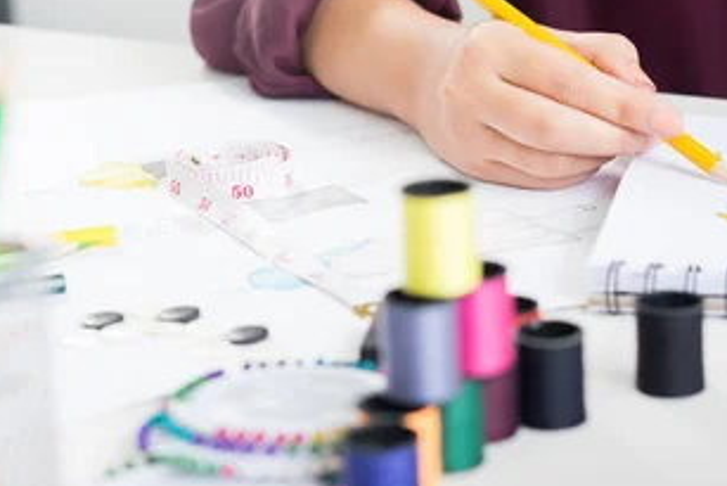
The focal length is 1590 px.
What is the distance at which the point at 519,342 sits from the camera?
55 cm

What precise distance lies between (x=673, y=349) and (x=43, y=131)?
20.2 inches

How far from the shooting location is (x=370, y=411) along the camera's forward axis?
0.50 meters

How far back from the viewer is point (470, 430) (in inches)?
20.5

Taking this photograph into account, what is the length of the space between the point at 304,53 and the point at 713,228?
39 centimetres

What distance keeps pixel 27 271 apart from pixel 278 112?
609 mm

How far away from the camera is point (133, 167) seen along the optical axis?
0.89 m

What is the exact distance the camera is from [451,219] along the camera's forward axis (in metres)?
0.47

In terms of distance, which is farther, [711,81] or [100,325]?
[711,81]

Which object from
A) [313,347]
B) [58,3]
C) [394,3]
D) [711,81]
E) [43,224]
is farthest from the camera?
[58,3]

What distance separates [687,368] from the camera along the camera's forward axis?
0.58 m

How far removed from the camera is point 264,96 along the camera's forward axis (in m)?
1.05

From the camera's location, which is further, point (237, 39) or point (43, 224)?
point (237, 39)

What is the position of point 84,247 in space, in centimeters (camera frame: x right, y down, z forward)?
(-13, 0, 75)

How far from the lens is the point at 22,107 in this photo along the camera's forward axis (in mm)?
1035

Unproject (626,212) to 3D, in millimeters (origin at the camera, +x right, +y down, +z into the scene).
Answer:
(122, -14, 737)

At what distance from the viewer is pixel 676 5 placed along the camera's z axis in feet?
4.18

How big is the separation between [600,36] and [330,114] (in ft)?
0.64

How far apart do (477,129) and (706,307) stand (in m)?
0.21

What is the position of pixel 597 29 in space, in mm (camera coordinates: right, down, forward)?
(197, -179, 1330)

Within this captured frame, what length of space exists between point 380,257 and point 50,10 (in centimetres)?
202

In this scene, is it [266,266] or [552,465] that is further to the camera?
[266,266]

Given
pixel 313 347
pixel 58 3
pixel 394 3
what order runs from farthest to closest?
pixel 58 3, pixel 394 3, pixel 313 347
